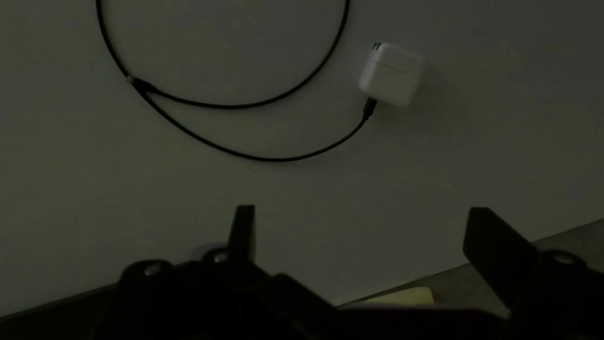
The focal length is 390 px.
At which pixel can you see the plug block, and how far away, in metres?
[392,74], 0.333 metres

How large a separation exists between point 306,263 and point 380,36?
0.791 ft

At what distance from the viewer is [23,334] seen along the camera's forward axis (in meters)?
0.424

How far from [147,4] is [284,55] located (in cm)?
12.5

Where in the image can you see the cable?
(275,160)

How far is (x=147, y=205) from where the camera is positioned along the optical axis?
1.283 ft

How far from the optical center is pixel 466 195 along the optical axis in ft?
1.318

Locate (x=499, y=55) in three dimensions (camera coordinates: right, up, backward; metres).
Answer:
(0.181, 0.105, -0.361)

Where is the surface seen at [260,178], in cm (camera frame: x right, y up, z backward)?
(-4.1, -0.8, -38.7)

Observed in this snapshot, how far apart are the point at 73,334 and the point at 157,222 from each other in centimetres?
16.9

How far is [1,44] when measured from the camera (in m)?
0.338

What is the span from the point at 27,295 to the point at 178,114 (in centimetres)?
27.2

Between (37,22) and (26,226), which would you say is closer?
(37,22)

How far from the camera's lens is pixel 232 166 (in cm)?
38.2

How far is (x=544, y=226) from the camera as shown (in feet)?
1.365

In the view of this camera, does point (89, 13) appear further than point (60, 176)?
No

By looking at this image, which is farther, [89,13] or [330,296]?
[330,296]

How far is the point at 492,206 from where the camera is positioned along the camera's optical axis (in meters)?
0.406

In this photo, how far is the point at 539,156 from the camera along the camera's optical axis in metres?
0.392
